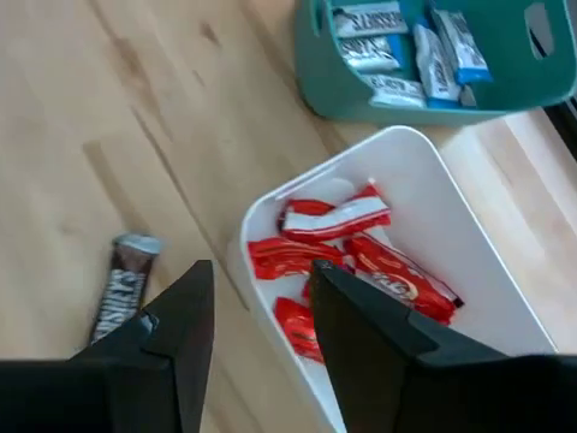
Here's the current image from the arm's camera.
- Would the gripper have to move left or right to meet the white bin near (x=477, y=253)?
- That's right.
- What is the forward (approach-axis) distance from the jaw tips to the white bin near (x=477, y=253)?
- Approximately 12.3 centimeters.
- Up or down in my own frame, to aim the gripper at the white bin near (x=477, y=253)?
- Move down.
